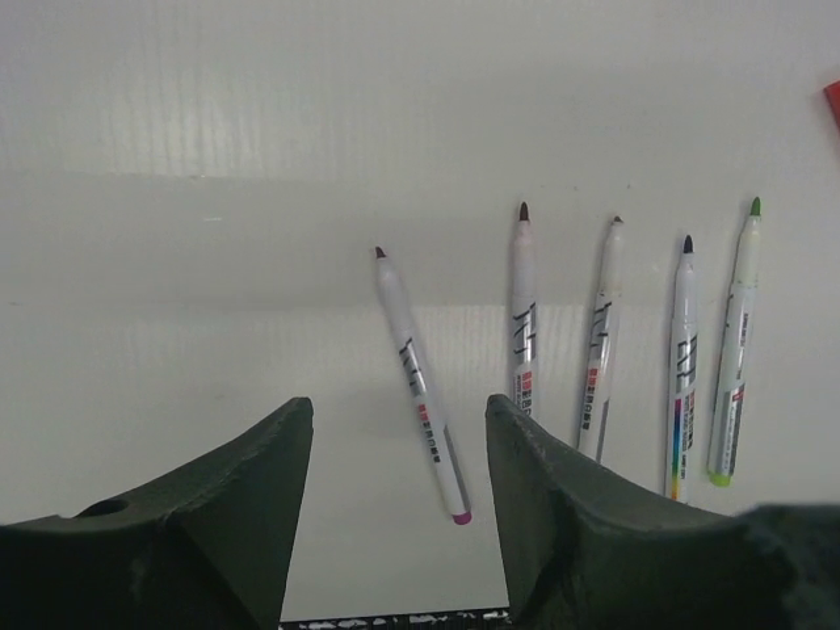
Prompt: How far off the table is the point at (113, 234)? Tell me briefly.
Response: Relative to the table, the height of the point at (113, 234) is 0.0 centimetres.

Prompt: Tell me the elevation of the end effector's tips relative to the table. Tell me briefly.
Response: To bring its tips level with the table, the hand must descend 6.3 centimetres.

